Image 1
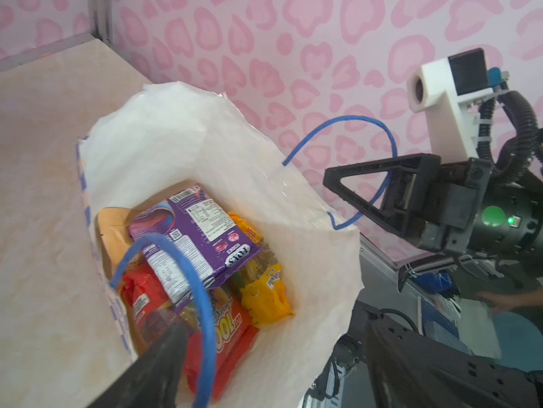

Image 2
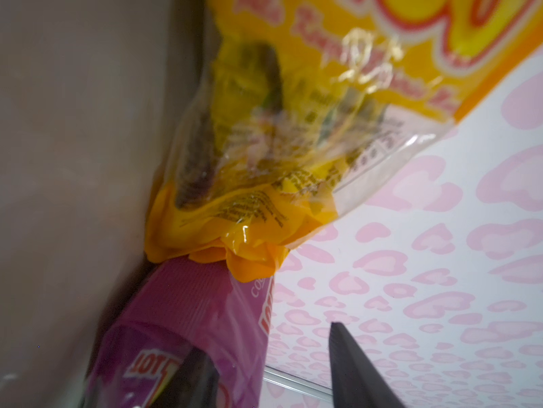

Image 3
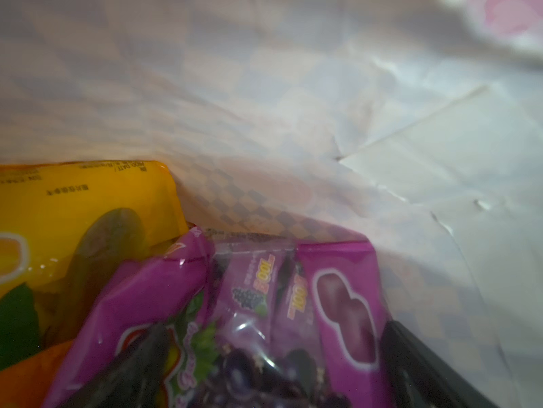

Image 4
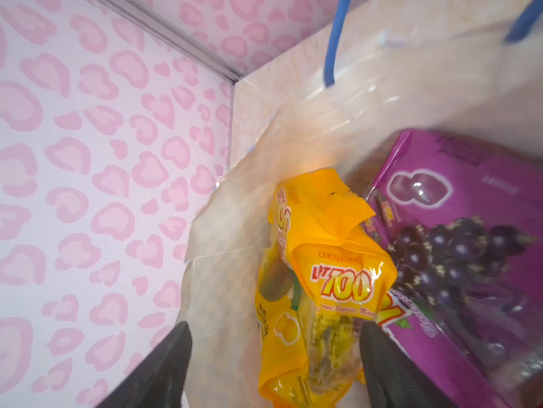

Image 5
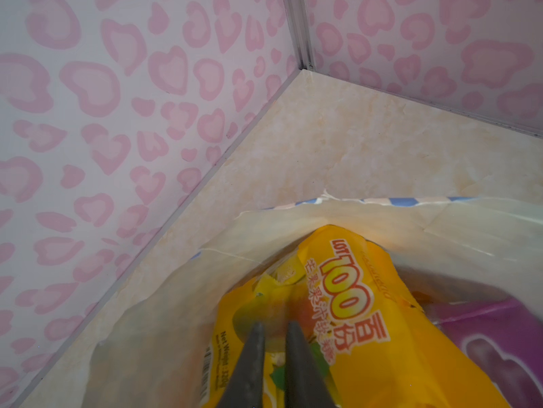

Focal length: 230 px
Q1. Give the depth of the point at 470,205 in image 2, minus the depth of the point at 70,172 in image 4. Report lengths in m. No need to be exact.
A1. -0.20

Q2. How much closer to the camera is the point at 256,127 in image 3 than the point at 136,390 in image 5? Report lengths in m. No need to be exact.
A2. 0.06

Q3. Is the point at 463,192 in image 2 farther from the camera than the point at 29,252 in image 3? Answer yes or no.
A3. yes

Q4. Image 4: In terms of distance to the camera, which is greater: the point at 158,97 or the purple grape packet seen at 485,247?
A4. point at 158,97

